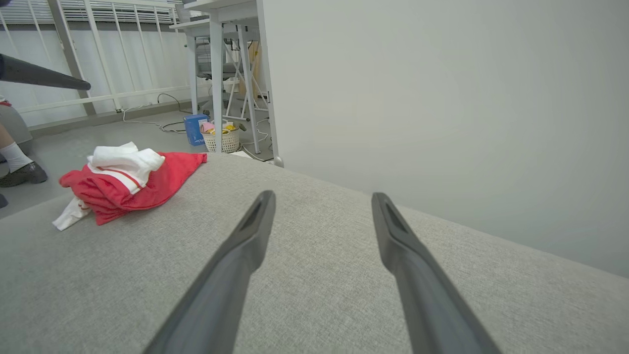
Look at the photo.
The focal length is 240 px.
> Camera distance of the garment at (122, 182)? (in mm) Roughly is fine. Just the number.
292
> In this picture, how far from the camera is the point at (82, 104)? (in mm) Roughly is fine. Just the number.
2273
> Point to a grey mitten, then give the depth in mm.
No grey mitten in this image
